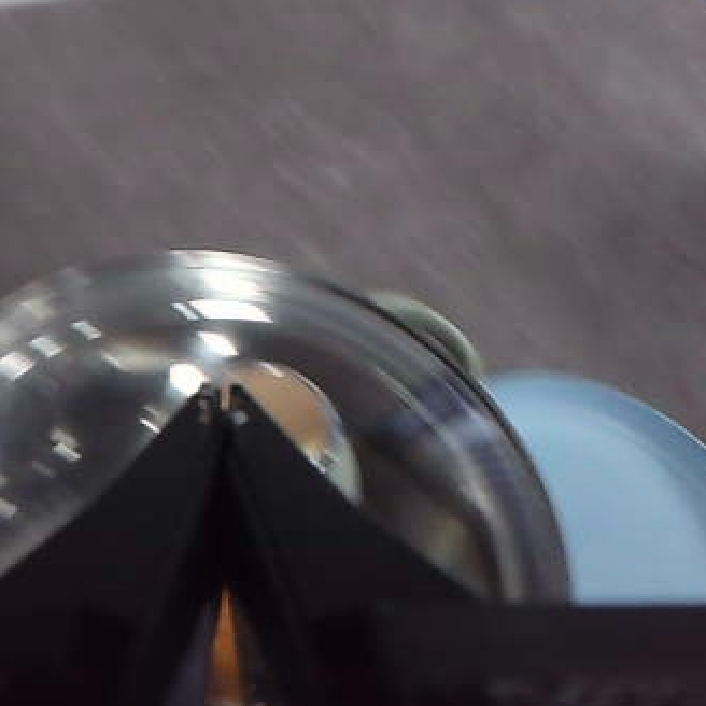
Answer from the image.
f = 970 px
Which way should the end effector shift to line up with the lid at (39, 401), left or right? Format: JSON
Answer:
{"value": "left"}
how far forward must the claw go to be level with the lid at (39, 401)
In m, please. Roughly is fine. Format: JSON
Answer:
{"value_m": 0.22}
